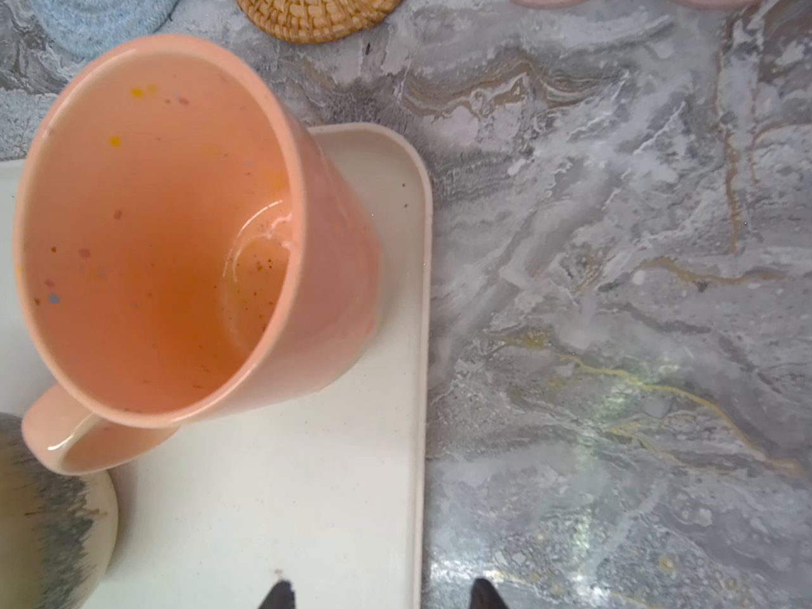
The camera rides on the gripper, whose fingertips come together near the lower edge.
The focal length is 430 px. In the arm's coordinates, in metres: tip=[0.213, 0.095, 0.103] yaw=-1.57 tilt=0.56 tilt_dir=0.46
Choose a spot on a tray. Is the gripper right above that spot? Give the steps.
Tray: at (344, 536)
Spot straight below the gripper: (431, 492)
Error right in the image: about -0.039 m
Error up in the image: about -0.020 m
Image right, in the arm's axes = (cos(yaw), sin(yaw)) = (cos(-1.57), sin(-1.57)) = (0.001, -1.000)
Image up, in the arm's axes = (-sin(yaw), cos(yaw)) = (1.000, 0.001)
Move = error right * image right + error up * image up = -0.039 * (0.001, -1.000) + (-0.020) * (1.000, 0.001) = (-0.020, 0.039) m
Goal = tip + move = (0.213, 0.095) + (-0.020, 0.039) = (0.193, 0.134) m
Length of the move = sqrt((-0.020)^2 + 0.039^2) = 0.044 m
Lined up (within 0.02 m)? 0.044 >= 0.02, so no
